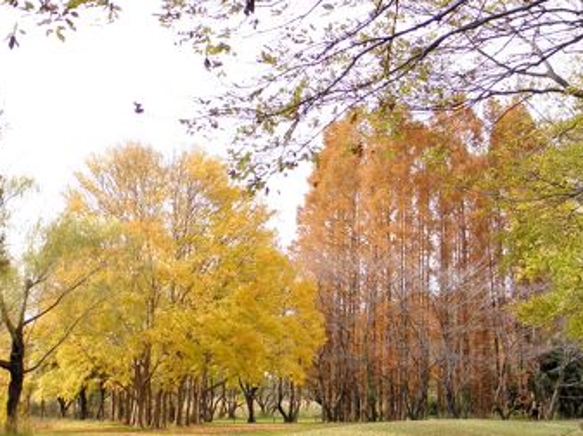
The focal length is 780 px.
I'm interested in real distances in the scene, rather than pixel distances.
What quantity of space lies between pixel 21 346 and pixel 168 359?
5545 millimetres

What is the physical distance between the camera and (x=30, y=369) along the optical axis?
2787 centimetres

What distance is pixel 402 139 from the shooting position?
620 centimetres

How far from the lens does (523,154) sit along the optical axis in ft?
37.4

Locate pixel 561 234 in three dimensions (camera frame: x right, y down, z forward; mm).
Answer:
(4211, 245, 12202)

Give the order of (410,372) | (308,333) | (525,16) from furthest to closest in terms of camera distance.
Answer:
(410,372)
(308,333)
(525,16)

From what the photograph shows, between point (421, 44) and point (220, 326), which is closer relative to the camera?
point (421, 44)

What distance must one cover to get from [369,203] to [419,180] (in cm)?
273

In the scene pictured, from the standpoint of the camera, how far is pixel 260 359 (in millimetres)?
30847

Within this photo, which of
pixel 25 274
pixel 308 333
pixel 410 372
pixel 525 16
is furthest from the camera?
pixel 410 372

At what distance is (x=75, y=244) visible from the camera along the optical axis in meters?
28.1

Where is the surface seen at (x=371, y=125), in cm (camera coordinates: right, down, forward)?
(61, -71, 594)

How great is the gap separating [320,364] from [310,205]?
29.5 feet

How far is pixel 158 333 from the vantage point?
2900 centimetres

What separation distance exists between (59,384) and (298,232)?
1400 centimetres

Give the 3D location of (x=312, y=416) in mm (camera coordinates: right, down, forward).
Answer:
(1480, 13952, 56811)

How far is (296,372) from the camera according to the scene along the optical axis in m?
33.4

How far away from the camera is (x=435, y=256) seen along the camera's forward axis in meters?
38.7

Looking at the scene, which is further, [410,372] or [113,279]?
[410,372]

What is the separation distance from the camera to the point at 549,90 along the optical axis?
6455 mm

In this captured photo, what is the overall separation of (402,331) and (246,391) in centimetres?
1639

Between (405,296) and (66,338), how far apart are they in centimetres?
1642

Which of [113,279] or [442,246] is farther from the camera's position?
[442,246]
